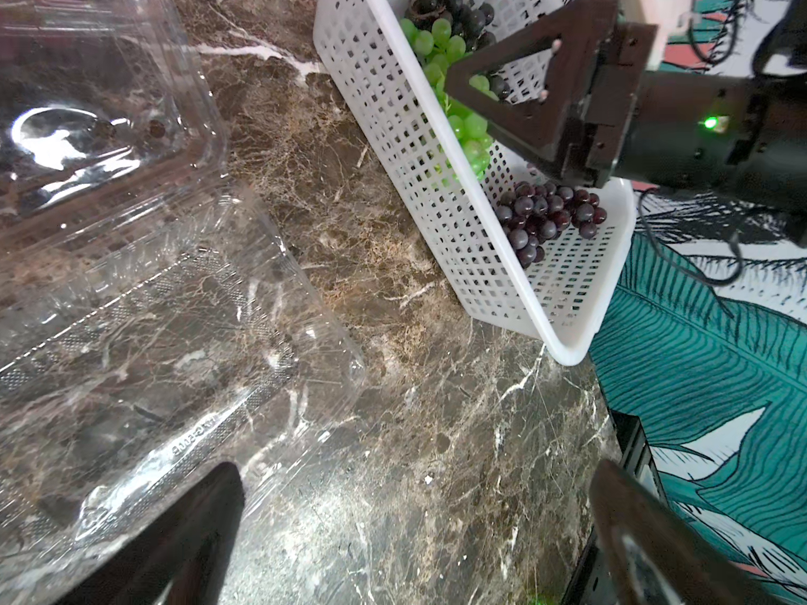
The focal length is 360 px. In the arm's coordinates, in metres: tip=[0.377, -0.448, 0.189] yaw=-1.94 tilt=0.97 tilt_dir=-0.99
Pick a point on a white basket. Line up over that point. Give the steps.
White basket: pixel (572, 290)
Where the gripper would land: (238, 424)
Offset right in the picture ≈ 0.262 m
Offset up in the picture ≈ 0.101 m
Picture right, in the arm's axes = (cos(yaw), sin(yaw)) = (cos(-1.94), sin(-1.94)) = (-0.361, -0.933)
Picture up, in the arm's axes = (-sin(yaw), cos(yaw)) = (0.933, -0.361)
Move = offset right × picture right + offset up × picture up = 0.262 × (-0.361, -0.933) + 0.101 × (0.933, -0.361) = (0.000, -0.281) m
Goal = tip + move = (0.377, -0.448) + (0.000, -0.281) = (0.377, -0.729) m
Length of the move = √(0.000² + (-0.281)²) = 0.281 m
Lined up before the move (within 0.02 m)? 0.281 ≥ 0.02, so no
